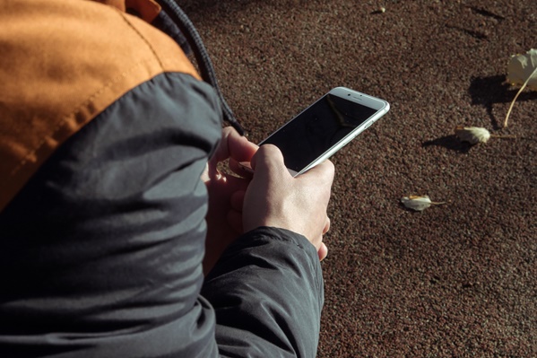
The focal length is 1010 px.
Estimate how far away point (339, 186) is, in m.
0.961
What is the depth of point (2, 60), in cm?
51.1
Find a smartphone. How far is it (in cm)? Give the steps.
Location: (324, 128)
Edges: (246, 168), (376, 98)
Size in pixels = √((376 − 246)² + (168 − 98)²) = 148 px
Actual size ≈ 12.3 cm
Depth = focal length × actual size / size in pixels = 1010 × 12.3 / 148 = 83.9 cm
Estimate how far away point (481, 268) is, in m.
0.889
